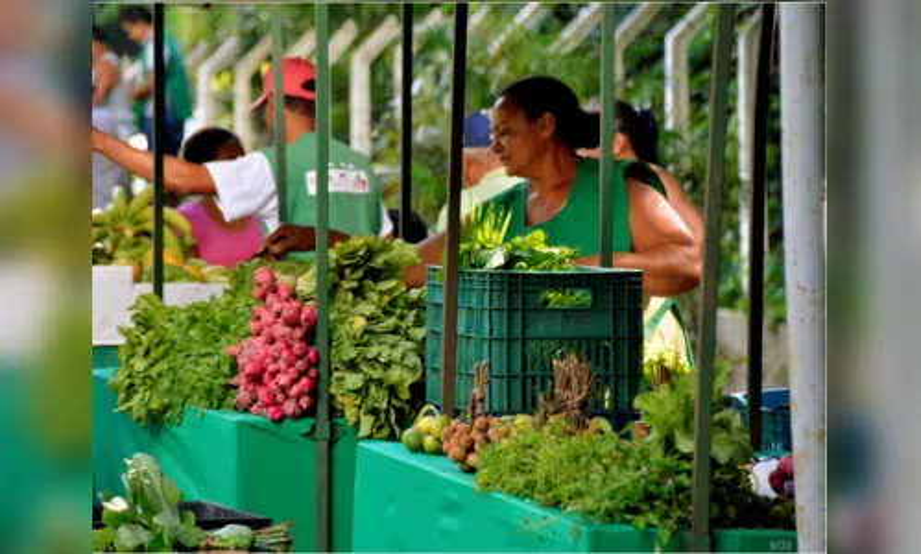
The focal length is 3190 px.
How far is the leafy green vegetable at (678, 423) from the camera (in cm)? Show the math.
Endpoints: (641, 417), (741, 417)
Real span ≈ 23.8 cm
Span in the image = 741 - 641 = 100 px
Depth = focal length * real span / span in the image = 3190 * 23.8 / 100 = 759.2 cm
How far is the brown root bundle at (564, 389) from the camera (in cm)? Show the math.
Endpoints: (574, 351), (561, 416)
Real span ≈ 17.8 cm
Span in the image = sqrt((574 - 561)^2 + (416 - 351)^2) = 66 px
Depth = focal length * real span / span in the image = 3190 * 17.8 / 66 = 860.3 cm
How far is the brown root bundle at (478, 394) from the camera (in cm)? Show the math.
Endpoints: (480, 361), (475, 420)
Real span ≈ 16.8 cm
Span in the image = sqrt((480 - 475)^2 + (420 - 361)^2) = 59 px
Depth = focal length * real span / span in the image = 3190 * 16.8 / 59 = 908.3 cm
